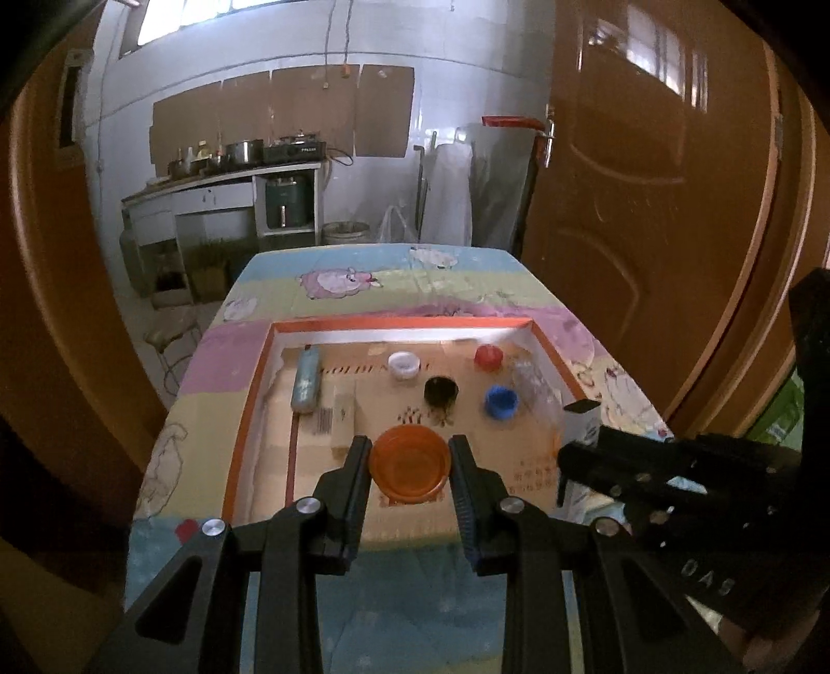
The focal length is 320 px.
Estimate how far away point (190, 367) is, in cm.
29.5
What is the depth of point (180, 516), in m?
0.17
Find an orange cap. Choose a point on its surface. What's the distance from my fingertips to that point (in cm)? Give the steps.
Where the fingertips would meet: pixel (411, 445), depth ≈ 13.1 cm
Orange cap: pixel (410, 457), depth ≈ 11.3 cm
Forward = object depth - fingertip depth = 11.3 - 13.1 = -1.8 cm
Right of the fingertips ≈ 0.0 cm
Down from the fingertips ≈ 0.0 cm
Straight-line distance = √(forward² + right² + down²) = √((-1.8)² + 0.0² + 0.0²) = 1.8 cm
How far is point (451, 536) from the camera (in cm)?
19.4
